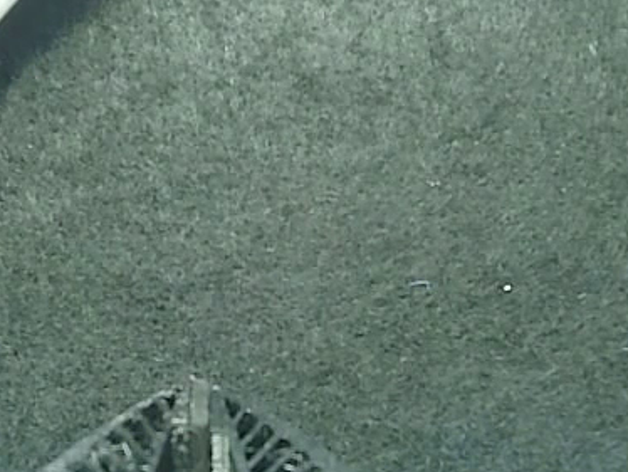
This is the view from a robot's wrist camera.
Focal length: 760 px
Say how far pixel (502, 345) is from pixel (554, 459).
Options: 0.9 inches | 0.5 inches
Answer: 0.9 inches
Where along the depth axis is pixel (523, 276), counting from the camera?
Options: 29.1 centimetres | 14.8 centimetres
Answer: 14.8 centimetres
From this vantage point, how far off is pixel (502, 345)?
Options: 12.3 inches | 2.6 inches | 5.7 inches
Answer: 5.7 inches
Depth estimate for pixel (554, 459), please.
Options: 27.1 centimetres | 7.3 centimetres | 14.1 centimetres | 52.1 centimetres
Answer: 14.1 centimetres
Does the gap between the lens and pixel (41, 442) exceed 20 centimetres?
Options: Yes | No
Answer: No
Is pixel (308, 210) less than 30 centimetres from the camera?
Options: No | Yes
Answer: Yes
